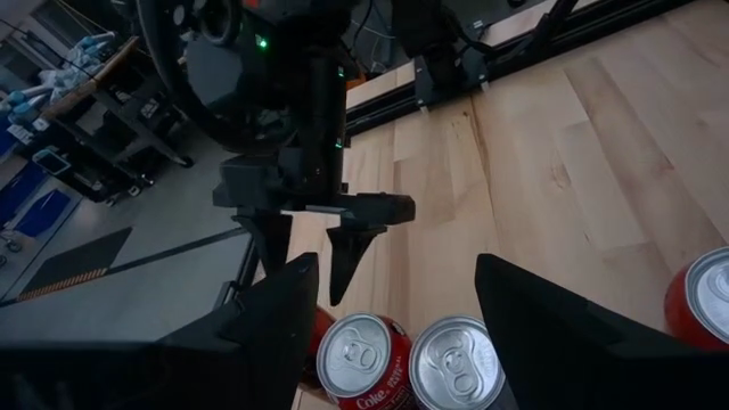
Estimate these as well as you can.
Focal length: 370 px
<question>Camera view: the red cola can at 366,346 left or right of the gripper?</question>
<answer>Left</answer>
<question>Camera view: the silver can at 457,374 left or right of the gripper?</question>
<answer>Right</answer>
<question>what's the forward distance to the silver can at 457,374 from the fingertips along the tool axis
In inches, please. A rough figure will do.</question>
<answer>2 inches</answer>
<question>What distance along the pointing axis separates the jaws from the red cola can at 366,346 (inches)? A rough figure will do.</question>
<answer>4 inches</answer>
<question>Looking through the gripper camera, what's the vertical distance between the gripper's aim line and the silver can at 457,374 (inches)? A rough figure will do.</question>
<answer>4 inches down</answer>
